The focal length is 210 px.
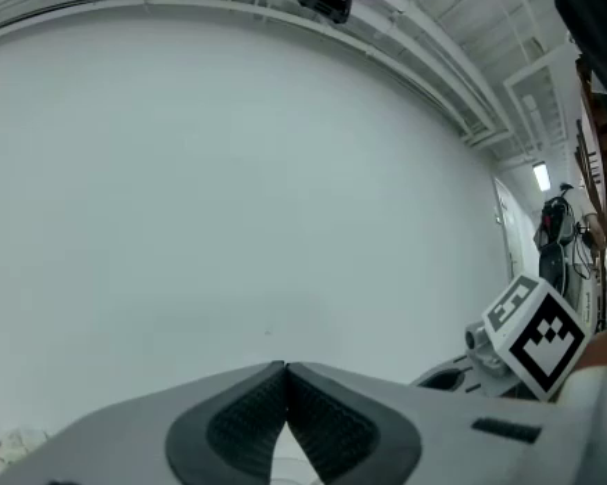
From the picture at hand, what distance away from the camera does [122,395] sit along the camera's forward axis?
1.263ft

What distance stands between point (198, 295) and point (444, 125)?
2149 millimetres

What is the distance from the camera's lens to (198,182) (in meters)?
0.587

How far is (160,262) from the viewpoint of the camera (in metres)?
0.510

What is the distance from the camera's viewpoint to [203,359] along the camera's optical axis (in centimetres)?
52.3

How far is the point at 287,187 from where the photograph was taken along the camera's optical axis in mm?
725

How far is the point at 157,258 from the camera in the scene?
1.667 feet

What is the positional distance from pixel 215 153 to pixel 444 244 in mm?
1320

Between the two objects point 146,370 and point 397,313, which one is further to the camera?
point 397,313

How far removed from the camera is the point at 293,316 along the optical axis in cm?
67.7

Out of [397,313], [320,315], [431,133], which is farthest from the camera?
[431,133]

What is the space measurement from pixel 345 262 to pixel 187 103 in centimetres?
81.2

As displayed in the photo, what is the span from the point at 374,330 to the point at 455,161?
1.522 metres

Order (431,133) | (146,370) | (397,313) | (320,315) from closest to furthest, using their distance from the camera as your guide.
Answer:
(146,370) → (320,315) → (397,313) → (431,133)

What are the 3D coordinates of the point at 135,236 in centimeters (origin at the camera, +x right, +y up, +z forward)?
(-47.0, 2.7, 48.5)

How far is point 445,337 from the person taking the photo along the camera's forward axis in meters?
1.117

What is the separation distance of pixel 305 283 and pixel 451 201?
4.125 feet

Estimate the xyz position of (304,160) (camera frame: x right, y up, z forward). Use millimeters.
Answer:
(5, 312, 771)

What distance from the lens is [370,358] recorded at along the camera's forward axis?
0.808 meters

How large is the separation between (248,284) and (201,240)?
197 mm

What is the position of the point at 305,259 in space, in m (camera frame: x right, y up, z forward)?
(0.008, -0.060, 0.725)

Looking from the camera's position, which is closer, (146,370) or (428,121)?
(146,370)
